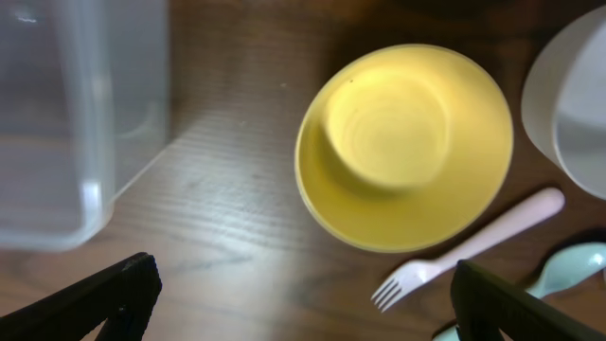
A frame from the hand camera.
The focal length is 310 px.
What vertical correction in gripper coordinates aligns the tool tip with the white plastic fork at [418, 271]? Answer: down 4 in
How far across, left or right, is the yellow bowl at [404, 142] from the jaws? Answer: right 3 in
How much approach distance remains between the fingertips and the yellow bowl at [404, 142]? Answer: about 5 in
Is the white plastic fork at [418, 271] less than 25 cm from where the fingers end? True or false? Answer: true
